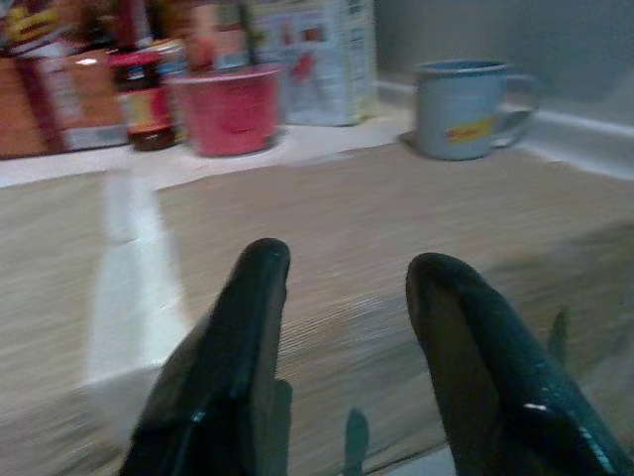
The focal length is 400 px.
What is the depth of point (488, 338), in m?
0.06
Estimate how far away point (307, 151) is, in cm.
44.5
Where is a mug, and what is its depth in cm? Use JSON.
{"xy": [465, 110], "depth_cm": 35.6}
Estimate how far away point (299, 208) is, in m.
0.31
